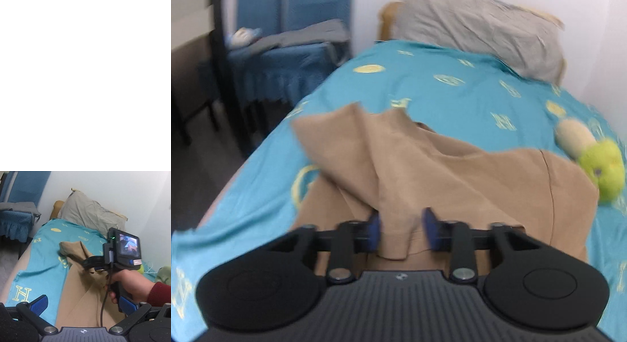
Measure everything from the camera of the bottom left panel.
When you look at this picture and think about how far things are from the camera, which would you say is nearer, the grey pillow located at (92, 212) or the teal bedsheet located at (46, 257)?

the teal bedsheet

How much further away from here is the tan garment located at (79, 296) than the point at (138, 294)?

7.9 centimeters

Is it the case that the point at (135, 242) is closer to the camera than the point at (125, 181)? Answer yes or no.

yes

Can you tell how far the point at (119, 208) is from the camera?

121.3 centimeters

Judge whether the point at (64, 228) lies more than 30 centimeters away from the camera. Answer yes or no.

yes

How far is the grey pillow located at (92, 212) away from the tan garment located at (79, 296)?

88.0 centimeters

what's the real distance the point at (125, 181) to the teal bedsheet located at (46, 257)

126.3 centimeters

